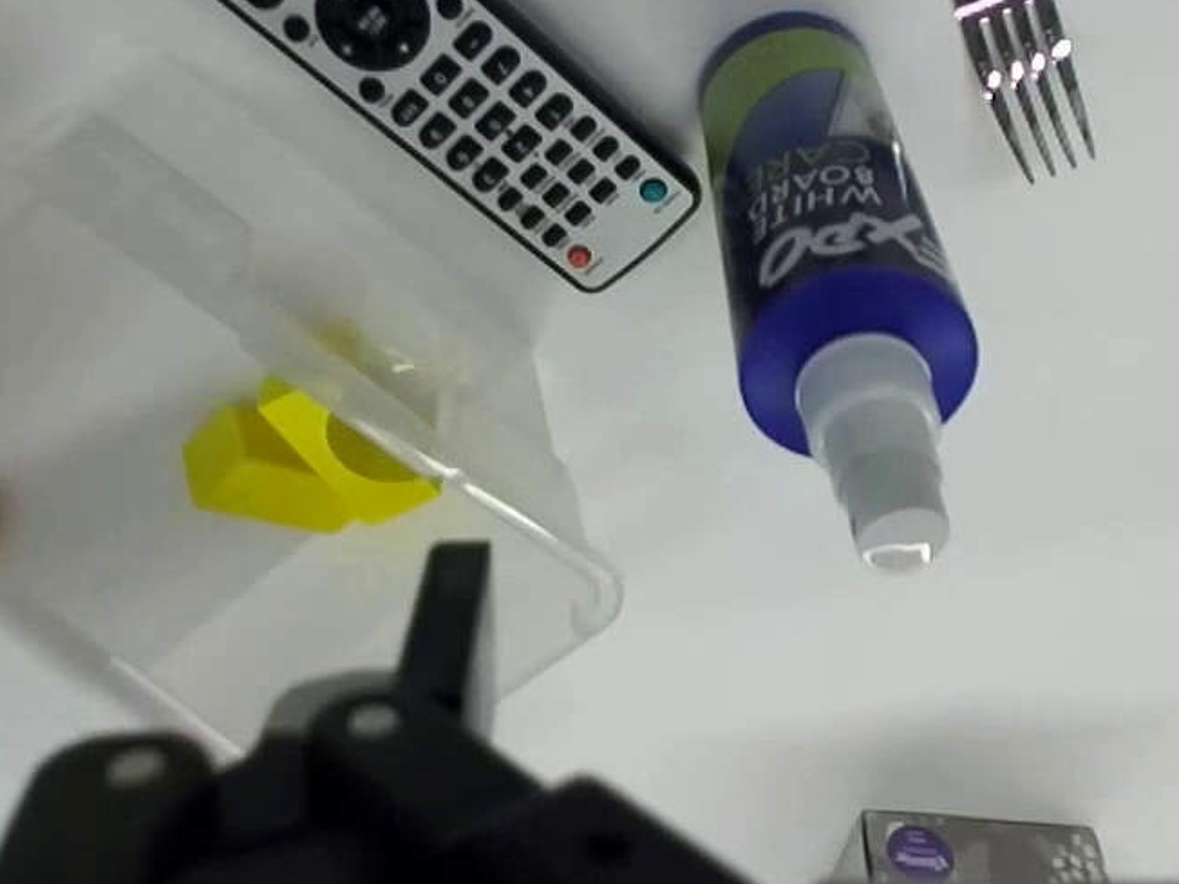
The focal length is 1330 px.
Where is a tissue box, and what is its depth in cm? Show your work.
Position in the image: (937, 852)
Opposite edges: (847, 846), (1101, 862)
Size in pixels = √((1101 - 847)² + (862 - 846)²) = 255 px
Real size ≈ 12.0 cm
Distance = focal length · real size / size in pixels = 1330 · 12.0 / 255 = 62.6 cm
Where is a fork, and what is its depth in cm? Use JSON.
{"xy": [1009, 20], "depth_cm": 37.3}
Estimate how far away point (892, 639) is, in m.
0.547
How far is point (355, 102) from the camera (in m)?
0.367
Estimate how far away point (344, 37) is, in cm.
35.4
